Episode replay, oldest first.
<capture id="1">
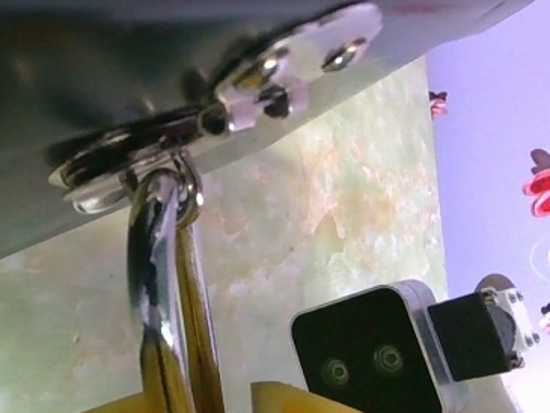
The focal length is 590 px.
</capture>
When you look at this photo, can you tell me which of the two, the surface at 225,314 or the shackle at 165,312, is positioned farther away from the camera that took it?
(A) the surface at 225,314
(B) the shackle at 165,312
(A) the surface at 225,314
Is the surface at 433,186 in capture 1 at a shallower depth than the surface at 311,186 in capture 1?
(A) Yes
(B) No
(B) No
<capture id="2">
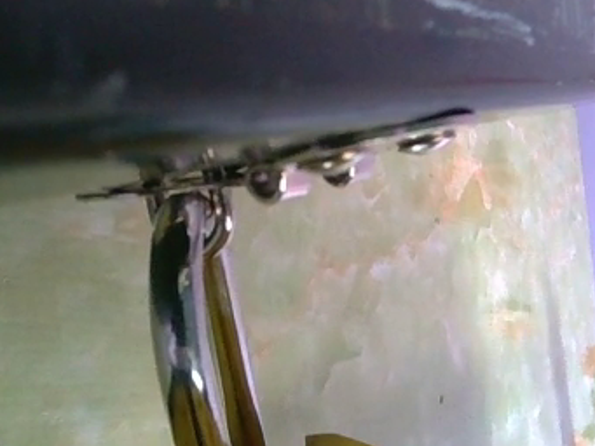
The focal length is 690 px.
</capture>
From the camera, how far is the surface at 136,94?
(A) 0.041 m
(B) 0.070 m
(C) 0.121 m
(A) 0.041 m
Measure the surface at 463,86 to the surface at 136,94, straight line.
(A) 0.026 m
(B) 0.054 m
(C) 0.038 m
(C) 0.038 m
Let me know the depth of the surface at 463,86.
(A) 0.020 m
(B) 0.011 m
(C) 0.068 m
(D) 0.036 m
(C) 0.068 m
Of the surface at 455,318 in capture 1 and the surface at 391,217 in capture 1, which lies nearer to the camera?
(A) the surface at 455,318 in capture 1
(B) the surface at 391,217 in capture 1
(A) the surface at 455,318 in capture 1
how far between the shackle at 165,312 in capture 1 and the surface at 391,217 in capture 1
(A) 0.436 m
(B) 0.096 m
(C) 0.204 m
(A) 0.436 m
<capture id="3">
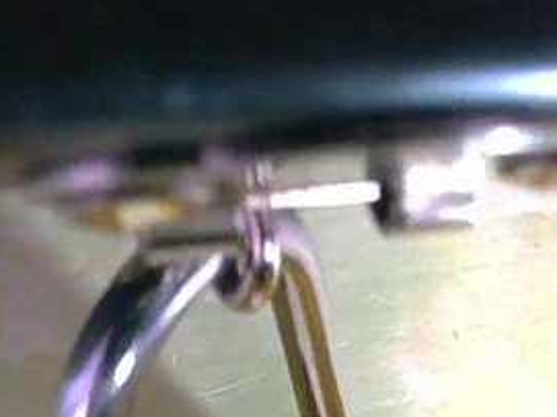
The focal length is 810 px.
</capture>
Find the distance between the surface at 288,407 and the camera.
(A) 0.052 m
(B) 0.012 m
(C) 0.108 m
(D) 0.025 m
(C) 0.108 m
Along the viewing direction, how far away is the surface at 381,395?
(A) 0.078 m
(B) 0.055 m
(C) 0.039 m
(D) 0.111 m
(D) 0.111 m
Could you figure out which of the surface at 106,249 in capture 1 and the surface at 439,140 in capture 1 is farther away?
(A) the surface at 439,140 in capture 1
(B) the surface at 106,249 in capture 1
(A) the surface at 439,140 in capture 1
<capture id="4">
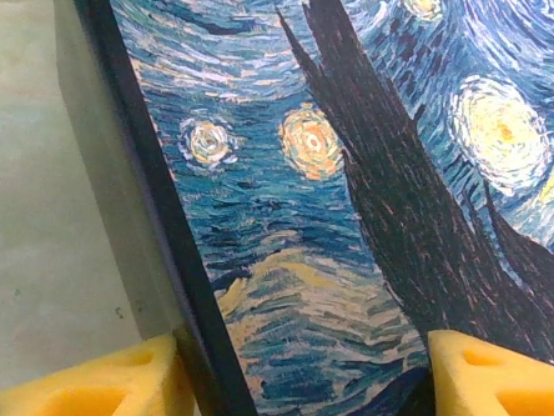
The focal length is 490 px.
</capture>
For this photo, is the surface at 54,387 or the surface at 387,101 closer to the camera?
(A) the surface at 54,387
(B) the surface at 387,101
(A) the surface at 54,387
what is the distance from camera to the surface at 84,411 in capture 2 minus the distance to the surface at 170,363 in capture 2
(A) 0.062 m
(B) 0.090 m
(A) 0.062 m
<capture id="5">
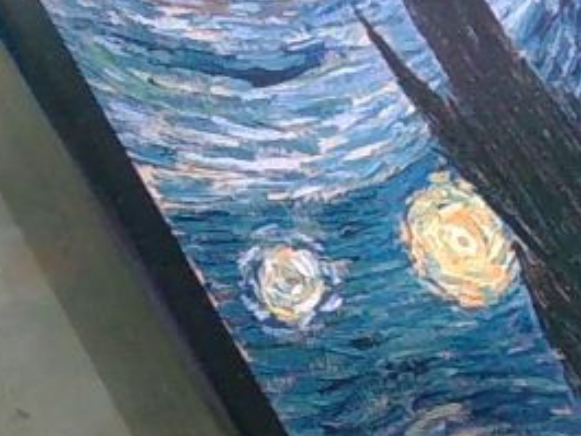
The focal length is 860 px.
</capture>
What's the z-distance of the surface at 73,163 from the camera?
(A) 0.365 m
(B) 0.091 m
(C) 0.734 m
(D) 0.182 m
(B) 0.091 m
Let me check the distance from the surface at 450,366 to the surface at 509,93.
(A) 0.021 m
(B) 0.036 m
(B) 0.036 m
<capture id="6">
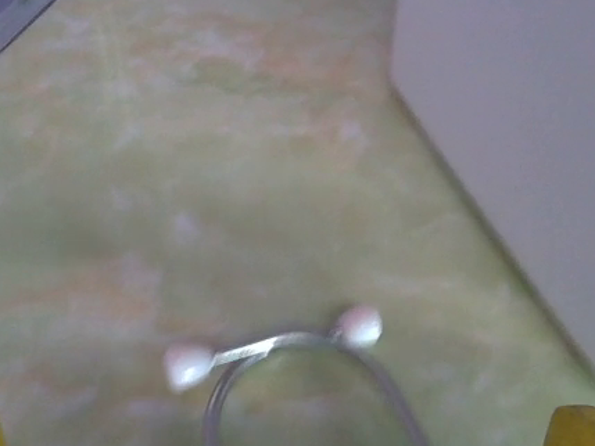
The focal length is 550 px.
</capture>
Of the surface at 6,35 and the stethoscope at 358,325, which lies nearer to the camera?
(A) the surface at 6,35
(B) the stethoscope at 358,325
(B) the stethoscope at 358,325
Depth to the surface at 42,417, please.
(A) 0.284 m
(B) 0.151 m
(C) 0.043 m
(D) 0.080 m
(B) 0.151 m
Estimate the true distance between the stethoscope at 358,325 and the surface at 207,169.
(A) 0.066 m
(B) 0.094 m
(B) 0.094 m
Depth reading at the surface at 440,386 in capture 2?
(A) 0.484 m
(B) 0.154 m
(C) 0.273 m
(C) 0.273 m
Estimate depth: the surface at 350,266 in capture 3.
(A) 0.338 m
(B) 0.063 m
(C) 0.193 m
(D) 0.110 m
(D) 0.110 m
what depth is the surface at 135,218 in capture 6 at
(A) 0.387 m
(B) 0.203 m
(B) 0.203 m
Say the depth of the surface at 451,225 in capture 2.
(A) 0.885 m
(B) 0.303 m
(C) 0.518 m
(B) 0.303 m
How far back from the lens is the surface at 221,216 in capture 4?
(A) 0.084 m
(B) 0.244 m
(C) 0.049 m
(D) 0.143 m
(A) 0.084 m
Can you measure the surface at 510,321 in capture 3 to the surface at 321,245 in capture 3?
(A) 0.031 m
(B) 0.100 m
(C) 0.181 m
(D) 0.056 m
(A) 0.031 m
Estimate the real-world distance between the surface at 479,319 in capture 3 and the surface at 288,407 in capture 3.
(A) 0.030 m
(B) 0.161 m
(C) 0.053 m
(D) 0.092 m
(A) 0.030 m
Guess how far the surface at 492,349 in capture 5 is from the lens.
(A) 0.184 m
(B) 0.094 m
(B) 0.094 m
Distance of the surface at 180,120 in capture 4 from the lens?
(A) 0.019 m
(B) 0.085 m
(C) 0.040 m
(B) 0.085 m
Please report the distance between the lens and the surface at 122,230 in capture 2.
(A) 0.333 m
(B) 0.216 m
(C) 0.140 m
(C) 0.140 m
